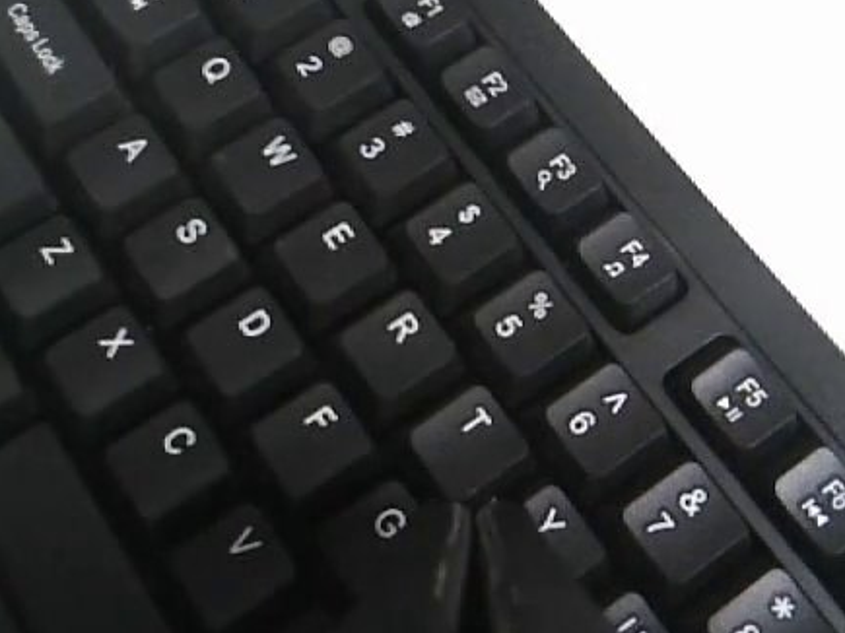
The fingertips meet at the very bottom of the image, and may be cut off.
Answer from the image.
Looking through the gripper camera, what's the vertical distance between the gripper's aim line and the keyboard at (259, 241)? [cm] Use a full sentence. In the tool frame, the up-or-down offset from the tool line to the keyboard is 3.7 centimeters up.
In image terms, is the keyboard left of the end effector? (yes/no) yes
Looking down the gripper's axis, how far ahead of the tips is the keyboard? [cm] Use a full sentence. Projected onto the approach axis, the distance from the fingertips to the keyboard comes to 5.1 centimeters.
